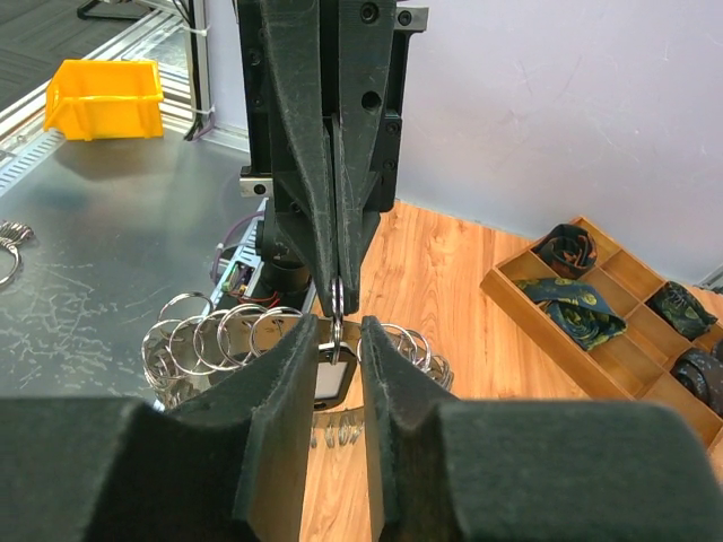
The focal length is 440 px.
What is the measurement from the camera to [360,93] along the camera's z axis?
16.9 centimetres

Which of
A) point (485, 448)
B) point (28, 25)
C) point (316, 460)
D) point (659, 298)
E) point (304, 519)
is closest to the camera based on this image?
point (485, 448)

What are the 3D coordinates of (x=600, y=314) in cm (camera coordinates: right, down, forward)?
(33.6, 6.4, 60.5)

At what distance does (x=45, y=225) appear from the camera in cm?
59.9

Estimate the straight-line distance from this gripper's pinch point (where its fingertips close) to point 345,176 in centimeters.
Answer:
5.6

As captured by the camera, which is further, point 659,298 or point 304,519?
point 659,298

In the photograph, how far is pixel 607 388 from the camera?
574 millimetres

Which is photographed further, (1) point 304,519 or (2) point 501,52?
(2) point 501,52

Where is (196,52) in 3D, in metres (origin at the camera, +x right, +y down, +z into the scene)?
(-0.262, -0.349, 0.705)

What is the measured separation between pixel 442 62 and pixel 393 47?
53.0cm

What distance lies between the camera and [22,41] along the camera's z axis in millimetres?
2142

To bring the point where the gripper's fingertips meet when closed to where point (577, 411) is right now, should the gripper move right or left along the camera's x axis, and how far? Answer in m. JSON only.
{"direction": "right", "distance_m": 0.023}

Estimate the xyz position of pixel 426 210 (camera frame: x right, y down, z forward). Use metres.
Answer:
(0.121, -0.102, 0.783)

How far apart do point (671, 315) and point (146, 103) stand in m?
0.879

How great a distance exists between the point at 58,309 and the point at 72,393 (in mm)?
115

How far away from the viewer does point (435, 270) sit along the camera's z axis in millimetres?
696

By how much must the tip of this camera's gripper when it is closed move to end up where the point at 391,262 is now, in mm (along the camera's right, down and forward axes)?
(58, -28, 540)

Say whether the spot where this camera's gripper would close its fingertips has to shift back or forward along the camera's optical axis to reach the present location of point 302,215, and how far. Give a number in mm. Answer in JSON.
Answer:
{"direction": "forward", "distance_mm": 59}

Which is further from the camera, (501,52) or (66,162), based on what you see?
(66,162)

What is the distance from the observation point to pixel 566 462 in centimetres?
3.1

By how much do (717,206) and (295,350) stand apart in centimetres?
89.4

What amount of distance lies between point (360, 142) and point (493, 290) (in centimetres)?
55.1

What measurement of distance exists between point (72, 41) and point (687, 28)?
2653mm

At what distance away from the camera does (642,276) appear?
730 millimetres

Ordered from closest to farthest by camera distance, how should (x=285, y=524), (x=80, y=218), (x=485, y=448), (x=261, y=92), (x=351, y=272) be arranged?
(x=485, y=448), (x=285, y=524), (x=351, y=272), (x=261, y=92), (x=80, y=218)

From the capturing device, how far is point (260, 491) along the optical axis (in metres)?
0.062

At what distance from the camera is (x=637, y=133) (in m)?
0.676
